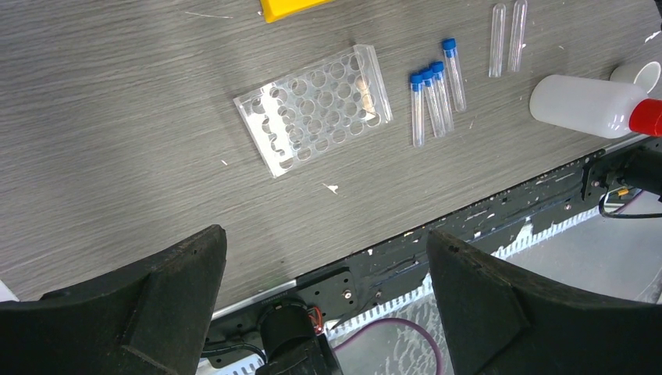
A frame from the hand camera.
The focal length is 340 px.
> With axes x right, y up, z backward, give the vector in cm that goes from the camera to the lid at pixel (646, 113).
(31.1, 7.5, -32.9)
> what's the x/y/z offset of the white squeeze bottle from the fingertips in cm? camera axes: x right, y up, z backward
(29.2, 10.4, -20.5)
